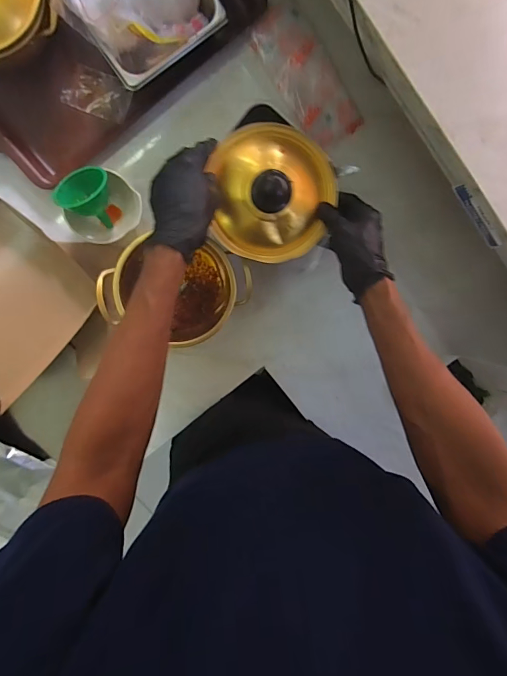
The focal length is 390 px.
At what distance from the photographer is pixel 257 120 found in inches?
19.00

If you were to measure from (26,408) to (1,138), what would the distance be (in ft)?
1.446

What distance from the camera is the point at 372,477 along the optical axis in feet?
1.403

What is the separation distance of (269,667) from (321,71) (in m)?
0.744

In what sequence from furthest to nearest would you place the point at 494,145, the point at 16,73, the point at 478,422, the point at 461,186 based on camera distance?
the point at 16,73 > the point at 461,186 > the point at 494,145 > the point at 478,422

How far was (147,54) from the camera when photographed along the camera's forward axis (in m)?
0.524

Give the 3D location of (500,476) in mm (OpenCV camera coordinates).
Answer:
(216, 119, 354)

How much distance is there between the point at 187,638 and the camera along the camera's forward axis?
0.381 metres

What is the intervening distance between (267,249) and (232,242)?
50 millimetres

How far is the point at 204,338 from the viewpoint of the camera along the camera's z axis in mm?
599

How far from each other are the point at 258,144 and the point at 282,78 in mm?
174

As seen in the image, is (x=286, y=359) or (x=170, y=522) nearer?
(x=170, y=522)

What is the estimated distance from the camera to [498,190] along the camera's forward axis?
0.433 metres

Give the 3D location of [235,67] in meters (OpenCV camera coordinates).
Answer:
(-0.029, -0.422, 0.566)

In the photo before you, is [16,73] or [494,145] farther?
[16,73]

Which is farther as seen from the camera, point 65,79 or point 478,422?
point 65,79

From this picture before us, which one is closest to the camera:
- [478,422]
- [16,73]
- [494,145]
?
[478,422]

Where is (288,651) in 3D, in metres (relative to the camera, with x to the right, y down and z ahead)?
(0.032, 0.293, 0.391)

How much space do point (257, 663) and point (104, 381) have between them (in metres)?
0.299

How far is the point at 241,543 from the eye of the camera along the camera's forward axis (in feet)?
1.388

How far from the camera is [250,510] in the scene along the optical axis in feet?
1.426

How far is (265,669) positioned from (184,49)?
71.6 centimetres

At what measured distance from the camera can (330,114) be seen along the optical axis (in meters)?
0.586
